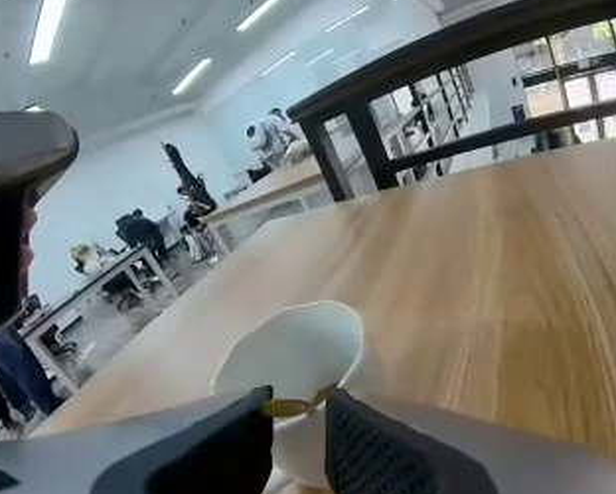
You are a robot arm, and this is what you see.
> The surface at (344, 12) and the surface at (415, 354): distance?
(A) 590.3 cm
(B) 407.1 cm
A
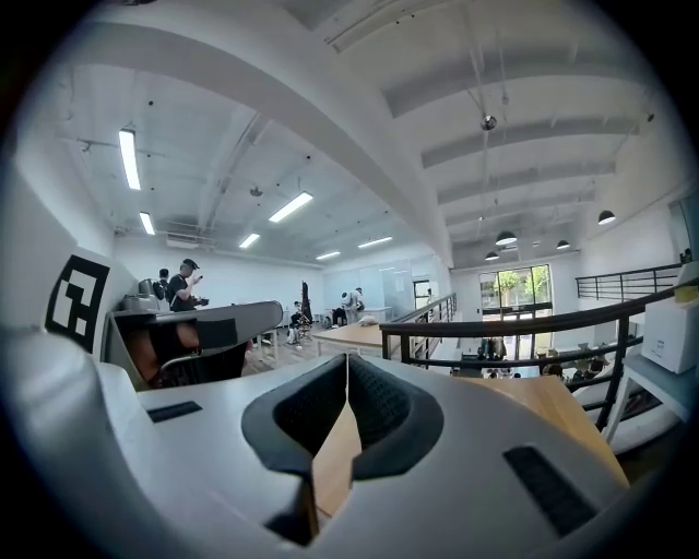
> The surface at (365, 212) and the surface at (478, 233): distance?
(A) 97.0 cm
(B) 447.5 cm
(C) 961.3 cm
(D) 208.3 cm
B
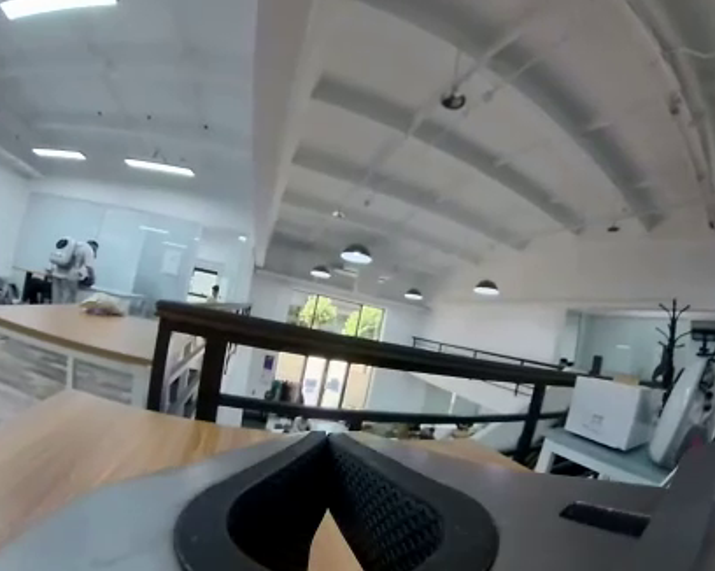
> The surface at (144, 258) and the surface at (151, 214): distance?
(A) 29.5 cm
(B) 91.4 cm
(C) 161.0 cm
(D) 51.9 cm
B
